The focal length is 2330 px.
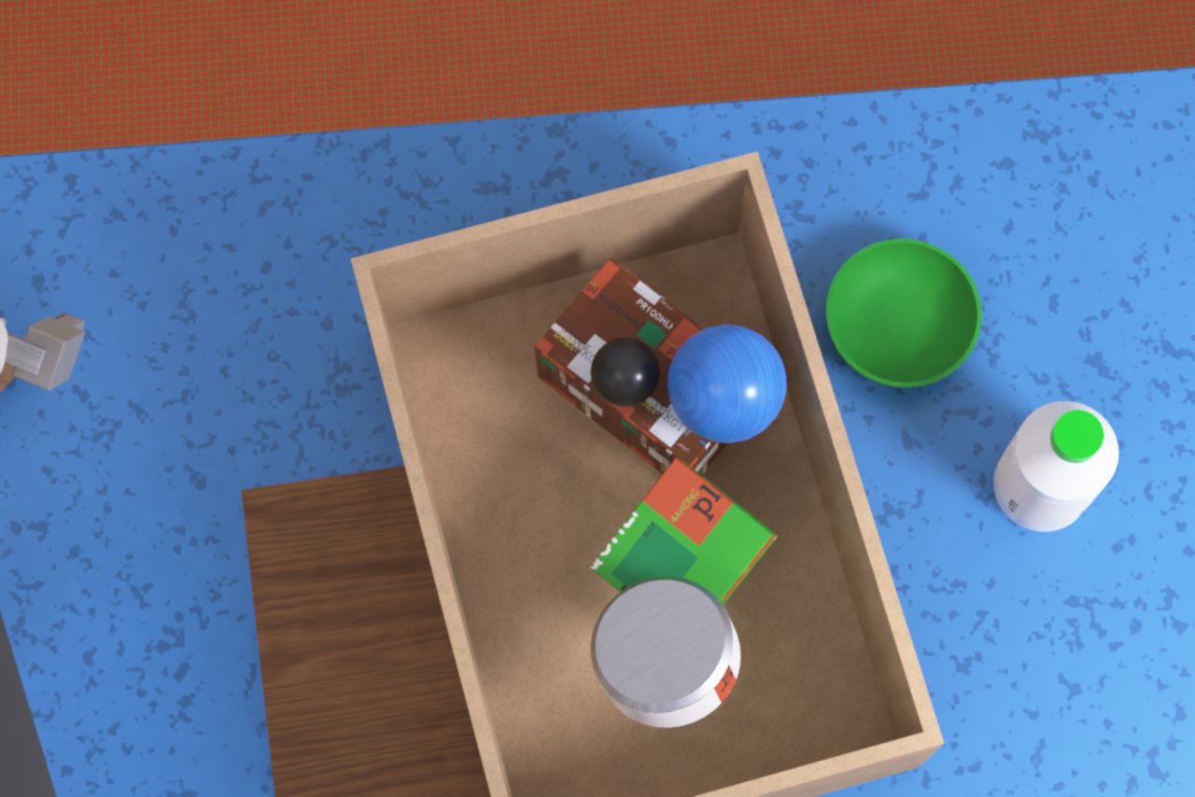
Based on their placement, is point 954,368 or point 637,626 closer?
point 637,626

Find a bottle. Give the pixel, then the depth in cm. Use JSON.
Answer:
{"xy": [1055, 466], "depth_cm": 140.5}

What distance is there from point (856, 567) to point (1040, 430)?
0.140 meters

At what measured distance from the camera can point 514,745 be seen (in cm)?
146.7

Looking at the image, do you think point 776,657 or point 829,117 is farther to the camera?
point 829,117

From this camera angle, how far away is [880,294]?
60.83 inches

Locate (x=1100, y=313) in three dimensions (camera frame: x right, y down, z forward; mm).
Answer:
(333, -57, 1544)

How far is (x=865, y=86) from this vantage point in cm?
240.7

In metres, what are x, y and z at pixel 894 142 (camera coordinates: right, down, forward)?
(0.201, -0.173, 1.578)

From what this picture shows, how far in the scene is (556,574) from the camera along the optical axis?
4.909 ft

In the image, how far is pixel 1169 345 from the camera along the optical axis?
5.044ft

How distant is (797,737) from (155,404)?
1.546 ft

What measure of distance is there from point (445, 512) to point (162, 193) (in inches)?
11.65

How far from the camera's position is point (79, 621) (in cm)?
149.7

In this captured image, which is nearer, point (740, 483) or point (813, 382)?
point (813, 382)

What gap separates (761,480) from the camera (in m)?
1.511

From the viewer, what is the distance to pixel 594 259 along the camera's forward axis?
5.019ft

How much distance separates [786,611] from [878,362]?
177 millimetres

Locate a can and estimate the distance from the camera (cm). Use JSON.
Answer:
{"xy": [666, 651], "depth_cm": 135.6}
